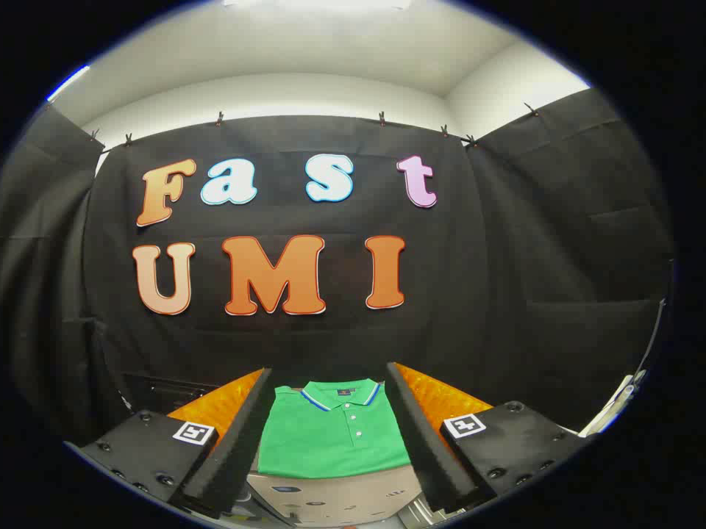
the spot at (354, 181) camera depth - 94.5 cm
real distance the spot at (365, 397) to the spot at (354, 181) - 89.1 cm
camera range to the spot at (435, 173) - 108.5 cm
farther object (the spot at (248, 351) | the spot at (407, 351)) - the spot at (407, 351)
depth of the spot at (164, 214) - 68.1 cm
